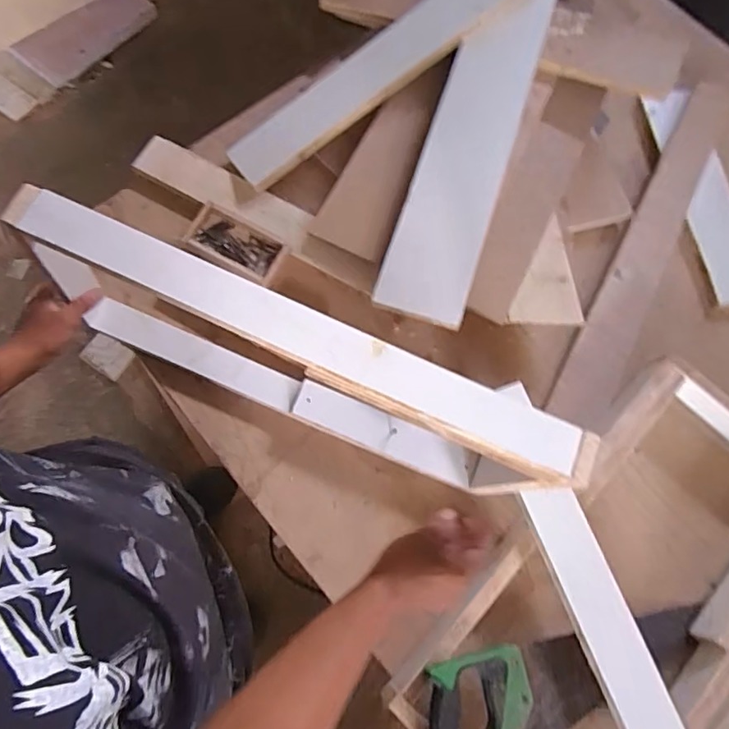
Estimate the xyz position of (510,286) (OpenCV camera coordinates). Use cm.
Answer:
(19.7, -11.0, 79.5)

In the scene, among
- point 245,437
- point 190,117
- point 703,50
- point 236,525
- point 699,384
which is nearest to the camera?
point 245,437

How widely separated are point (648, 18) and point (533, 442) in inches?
38.48

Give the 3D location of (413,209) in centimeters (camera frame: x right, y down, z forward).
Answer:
(6.3, -21.8, 77.2)

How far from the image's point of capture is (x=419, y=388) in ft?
1.685

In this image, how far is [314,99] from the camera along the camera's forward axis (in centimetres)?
85.3

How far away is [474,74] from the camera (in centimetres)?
83.2

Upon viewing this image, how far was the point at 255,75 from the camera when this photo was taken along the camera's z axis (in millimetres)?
1656

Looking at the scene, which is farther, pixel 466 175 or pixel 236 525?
pixel 236 525

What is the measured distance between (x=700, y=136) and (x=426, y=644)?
0.925m

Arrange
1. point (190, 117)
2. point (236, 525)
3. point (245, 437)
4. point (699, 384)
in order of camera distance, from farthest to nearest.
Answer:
1. point (190, 117)
2. point (236, 525)
3. point (699, 384)
4. point (245, 437)

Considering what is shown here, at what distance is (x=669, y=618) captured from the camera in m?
0.792

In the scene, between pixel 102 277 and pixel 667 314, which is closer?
pixel 102 277

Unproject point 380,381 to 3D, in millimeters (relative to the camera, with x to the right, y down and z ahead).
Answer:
(11, 15, 506)

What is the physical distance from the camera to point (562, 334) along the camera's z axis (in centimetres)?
85.2

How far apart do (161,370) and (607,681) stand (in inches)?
26.12

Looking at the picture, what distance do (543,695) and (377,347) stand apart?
481mm

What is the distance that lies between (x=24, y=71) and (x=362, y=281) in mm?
1403

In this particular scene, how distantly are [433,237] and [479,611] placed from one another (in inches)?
18.70

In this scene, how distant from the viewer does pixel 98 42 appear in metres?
1.504

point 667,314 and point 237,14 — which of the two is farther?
point 237,14

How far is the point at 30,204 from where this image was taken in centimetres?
48.2

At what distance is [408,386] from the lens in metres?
0.512
